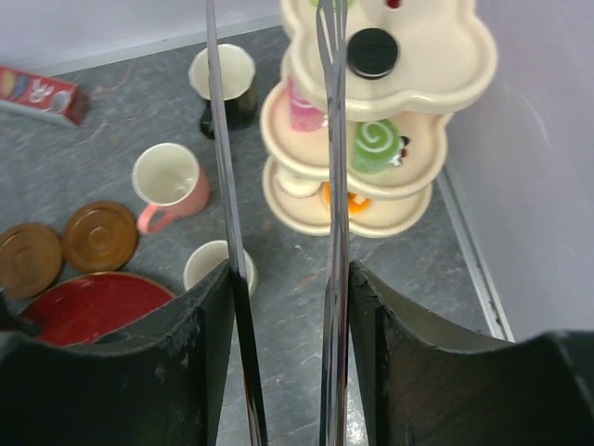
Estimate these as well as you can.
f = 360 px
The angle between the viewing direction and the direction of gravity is 13 degrees.
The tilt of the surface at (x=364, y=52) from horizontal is 1 degree.
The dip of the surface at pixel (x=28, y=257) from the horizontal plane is 2 degrees.
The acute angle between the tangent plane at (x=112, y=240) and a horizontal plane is 6 degrees.
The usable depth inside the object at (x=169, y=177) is 0.102 meters.
